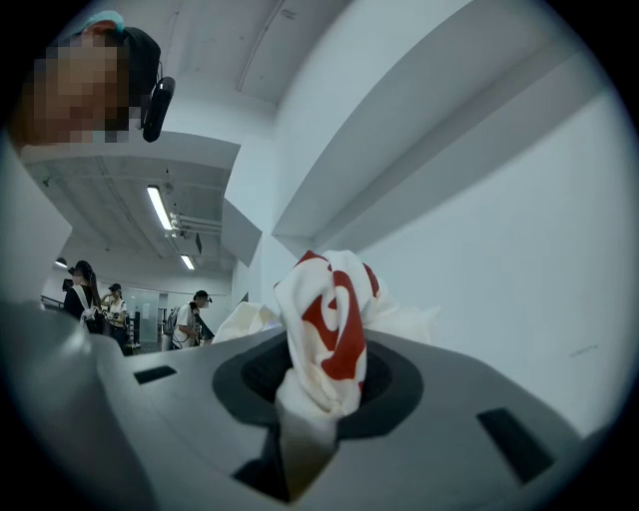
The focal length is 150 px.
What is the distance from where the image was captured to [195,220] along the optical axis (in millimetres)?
2167

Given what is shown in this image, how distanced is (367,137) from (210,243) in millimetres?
4231

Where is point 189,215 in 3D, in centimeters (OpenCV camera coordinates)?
(-266.7, -78.3, 249.4)

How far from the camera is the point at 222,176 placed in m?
1.83

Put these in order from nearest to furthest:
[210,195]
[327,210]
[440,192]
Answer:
[440,192] → [327,210] → [210,195]

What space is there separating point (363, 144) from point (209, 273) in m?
5.68

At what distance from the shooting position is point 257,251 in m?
0.56

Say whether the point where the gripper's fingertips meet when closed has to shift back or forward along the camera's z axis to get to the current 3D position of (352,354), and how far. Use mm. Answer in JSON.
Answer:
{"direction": "back", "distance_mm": 32}

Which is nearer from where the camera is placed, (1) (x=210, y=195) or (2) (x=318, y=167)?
(2) (x=318, y=167)

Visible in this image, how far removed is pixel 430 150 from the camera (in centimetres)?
22.1

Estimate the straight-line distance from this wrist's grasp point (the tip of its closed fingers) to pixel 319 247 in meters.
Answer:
0.44

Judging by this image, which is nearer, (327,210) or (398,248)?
(398,248)

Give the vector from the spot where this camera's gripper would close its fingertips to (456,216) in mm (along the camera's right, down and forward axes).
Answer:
(231, -113, 85)

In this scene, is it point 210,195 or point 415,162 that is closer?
point 415,162

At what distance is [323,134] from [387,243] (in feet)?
0.86

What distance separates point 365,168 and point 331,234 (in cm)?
22.6

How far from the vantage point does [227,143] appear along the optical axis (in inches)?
27.26

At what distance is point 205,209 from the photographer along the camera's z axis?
8.101 ft

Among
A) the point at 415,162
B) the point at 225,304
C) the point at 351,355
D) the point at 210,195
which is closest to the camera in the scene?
the point at 351,355

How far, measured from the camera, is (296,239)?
55.2cm

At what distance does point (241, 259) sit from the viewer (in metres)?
0.77

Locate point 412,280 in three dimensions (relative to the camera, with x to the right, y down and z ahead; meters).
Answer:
(0.174, 0.052, 0.250)

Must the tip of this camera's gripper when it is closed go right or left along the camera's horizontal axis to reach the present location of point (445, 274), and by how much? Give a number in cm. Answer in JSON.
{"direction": "right", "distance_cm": 21.3}

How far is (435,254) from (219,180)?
260.1cm

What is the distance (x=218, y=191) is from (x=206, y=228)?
75.7 cm

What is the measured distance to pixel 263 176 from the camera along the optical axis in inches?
23.67

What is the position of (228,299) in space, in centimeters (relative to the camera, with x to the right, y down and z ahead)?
(-298.6, 154.6, 442.0)
